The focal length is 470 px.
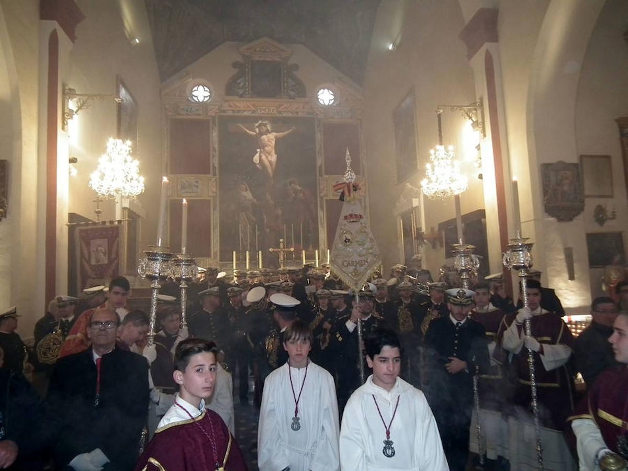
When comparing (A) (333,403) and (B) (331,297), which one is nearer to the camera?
(A) (333,403)

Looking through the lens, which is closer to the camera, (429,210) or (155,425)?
(155,425)

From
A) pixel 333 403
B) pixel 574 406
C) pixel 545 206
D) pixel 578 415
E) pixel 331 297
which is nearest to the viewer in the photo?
pixel 578 415

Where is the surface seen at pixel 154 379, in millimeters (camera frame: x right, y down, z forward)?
(-1373, 1234, 4027)

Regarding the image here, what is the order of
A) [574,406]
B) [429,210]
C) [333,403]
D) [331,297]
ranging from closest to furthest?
[333,403], [574,406], [331,297], [429,210]

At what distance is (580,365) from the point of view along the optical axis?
4137 millimetres

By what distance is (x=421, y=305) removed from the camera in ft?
20.9

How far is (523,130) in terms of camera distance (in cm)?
772

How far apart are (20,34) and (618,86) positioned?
32.7 ft

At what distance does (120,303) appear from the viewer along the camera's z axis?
510cm

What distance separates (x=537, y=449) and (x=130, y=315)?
3519 mm

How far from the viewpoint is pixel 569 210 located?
24.1 feet

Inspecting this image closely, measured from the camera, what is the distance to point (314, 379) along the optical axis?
3.44 meters

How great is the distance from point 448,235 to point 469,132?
7.86 ft

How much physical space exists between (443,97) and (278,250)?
22.3 feet

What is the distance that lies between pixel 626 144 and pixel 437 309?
534 cm

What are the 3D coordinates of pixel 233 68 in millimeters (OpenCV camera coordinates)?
(-3119, -6472, 18203)

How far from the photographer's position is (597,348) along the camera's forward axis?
408 centimetres

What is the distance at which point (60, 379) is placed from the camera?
304 centimetres

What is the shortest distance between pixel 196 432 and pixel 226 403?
1738 millimetres

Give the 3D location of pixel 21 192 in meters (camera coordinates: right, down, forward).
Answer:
(-4.23, -0.62, 6.78)

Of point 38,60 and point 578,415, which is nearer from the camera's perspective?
point 578,415

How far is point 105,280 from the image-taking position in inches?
304
